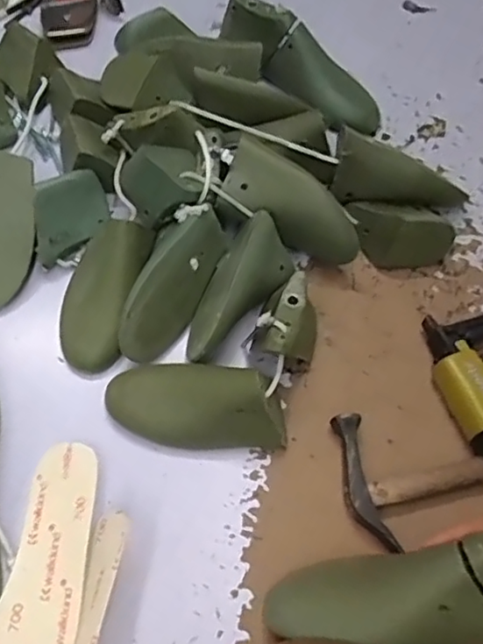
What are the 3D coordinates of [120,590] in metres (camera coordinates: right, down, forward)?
(-0.105, 0.232, 0.519)

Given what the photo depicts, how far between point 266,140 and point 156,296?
0.825 ft

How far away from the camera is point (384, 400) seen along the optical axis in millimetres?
638

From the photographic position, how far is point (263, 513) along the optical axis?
570 mm

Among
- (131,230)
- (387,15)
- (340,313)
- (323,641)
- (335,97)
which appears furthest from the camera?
(387,15)

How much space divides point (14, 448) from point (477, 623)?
1.565ft

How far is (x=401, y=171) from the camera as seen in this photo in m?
0.72

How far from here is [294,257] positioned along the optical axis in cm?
70.3

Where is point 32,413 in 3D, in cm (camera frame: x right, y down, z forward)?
(-23.3, 10.2, 66.7)

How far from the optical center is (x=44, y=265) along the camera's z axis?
0.66 meters

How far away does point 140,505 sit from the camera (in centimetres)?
56.1

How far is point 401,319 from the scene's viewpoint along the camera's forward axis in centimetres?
68.5

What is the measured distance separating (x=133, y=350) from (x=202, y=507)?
0.17 m

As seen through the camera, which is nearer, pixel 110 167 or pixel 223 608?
pixel 223 608

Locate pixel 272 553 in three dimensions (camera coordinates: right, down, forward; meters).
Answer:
(0.027, 0.210, 0.552)

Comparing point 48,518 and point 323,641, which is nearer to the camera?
point 323,641

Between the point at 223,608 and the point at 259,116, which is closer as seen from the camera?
the point at 223,608

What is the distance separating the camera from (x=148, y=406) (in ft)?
1.90

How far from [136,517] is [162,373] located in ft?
0.45

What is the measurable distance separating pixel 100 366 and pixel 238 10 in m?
0.51

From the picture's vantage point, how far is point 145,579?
1.729 ft

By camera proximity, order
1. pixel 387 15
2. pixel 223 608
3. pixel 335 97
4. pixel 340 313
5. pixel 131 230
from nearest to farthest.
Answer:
pixel 223 608 < pixel 131 230 < pixel 340 313 < pixel 335 97 < pixel 387 15

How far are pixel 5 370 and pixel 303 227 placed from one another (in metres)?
0.36
